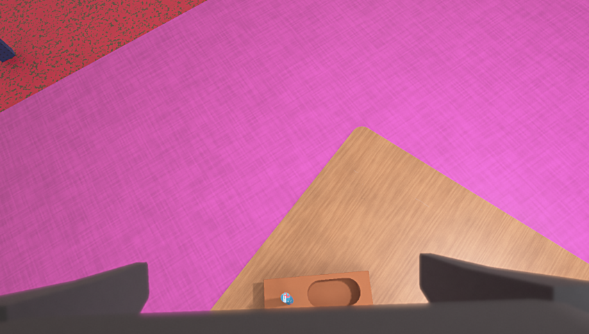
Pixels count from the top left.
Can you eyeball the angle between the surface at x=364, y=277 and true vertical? 90°.
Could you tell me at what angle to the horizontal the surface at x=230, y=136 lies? 0°.
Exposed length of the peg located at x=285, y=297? 4 centimetres.
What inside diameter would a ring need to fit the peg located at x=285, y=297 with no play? 1 centimetre.
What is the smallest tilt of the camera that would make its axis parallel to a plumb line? 23°.
